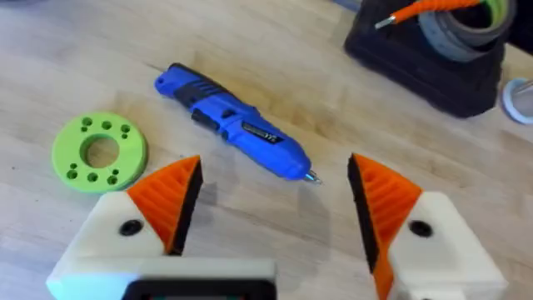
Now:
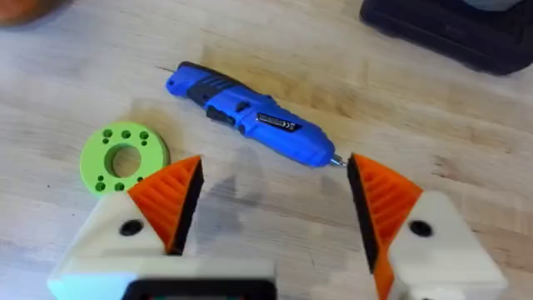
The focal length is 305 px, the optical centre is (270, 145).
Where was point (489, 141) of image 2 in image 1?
[446, 175]
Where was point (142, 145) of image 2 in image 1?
[122, 138]
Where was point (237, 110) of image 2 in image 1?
[223, 116]
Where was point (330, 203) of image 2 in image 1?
[300, 217]
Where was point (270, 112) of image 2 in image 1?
[254, 122]
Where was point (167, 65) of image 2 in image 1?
[157, 64]
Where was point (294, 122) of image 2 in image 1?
[276, 134]
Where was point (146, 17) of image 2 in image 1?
[143, 15]
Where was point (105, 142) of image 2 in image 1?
[83, 130]
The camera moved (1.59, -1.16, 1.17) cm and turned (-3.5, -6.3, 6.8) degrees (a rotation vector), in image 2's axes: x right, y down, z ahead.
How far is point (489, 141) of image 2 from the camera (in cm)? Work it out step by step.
In image 1: (446, 175)
Lens distortion: small
Without the rotation = (446, 175) rotated by (3.5, 6.3, -6.8) degrees = (495, 133)
Parallax in y = 133 - 141 = -8 px, too small to triangulate
Estimated depth ~ 41.1 cm
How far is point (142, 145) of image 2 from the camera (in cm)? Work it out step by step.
In image 1: (122, 138)
Lens distortion: small
Without the rotation = (122, 138) rotated by (3.5, 6.3, -6.8) degrees = (160, 135)
Parallax in x = 160 - 142 = 18 px
Pixels from centre = 160 - 270 = -110 px
Depth = (focal length * move right - pixels from centre * move ahead) / parallax = (305 * 1.59 - (-110) * 1.17) / 18 = (484.95 - (-128.7)) / 18 = 613.65 / 18 = 34.1 cm
